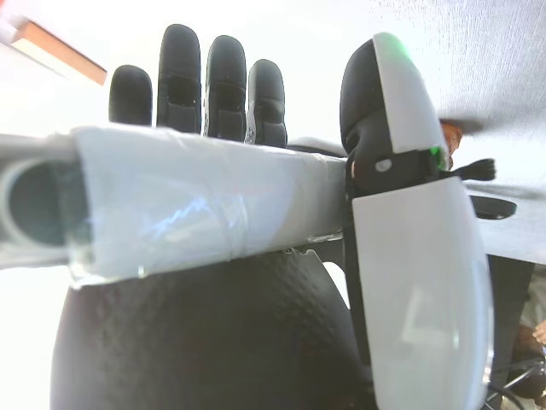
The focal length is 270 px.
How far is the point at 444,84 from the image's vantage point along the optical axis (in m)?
0.146

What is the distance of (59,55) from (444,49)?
263 millimetres

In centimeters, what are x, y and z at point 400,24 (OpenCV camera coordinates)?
(5.7, -8.8, 11.8)

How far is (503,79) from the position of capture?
129mm

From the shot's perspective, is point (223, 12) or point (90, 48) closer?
point (223, 12)

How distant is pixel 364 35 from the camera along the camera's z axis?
0.129m

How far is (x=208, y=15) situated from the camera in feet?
0.472

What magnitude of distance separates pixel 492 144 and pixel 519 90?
6.2 centimetres

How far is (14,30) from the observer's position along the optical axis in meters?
0.192

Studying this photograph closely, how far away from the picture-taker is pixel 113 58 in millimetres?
207

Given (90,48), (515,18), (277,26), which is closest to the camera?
(515,18)

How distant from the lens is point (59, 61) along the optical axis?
0.665 ft

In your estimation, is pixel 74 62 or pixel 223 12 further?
pixel 74 62

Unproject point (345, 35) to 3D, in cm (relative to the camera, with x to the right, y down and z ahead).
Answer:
(3.6, -9.3, 13.3)

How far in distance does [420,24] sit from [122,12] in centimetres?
16.7

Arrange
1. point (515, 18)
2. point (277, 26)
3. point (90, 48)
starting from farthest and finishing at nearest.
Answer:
point (90, 48) > point (277, 26) > point (515, 18)

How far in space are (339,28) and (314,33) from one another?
0.044ft

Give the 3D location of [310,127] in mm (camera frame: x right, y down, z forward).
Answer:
(31, -80, 237)

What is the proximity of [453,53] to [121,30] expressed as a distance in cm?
20.0

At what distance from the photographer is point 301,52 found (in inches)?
6.02

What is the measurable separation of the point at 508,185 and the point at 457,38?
18.8 cm

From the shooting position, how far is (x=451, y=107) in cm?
16.2

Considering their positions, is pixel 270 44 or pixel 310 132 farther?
pixel 310 132
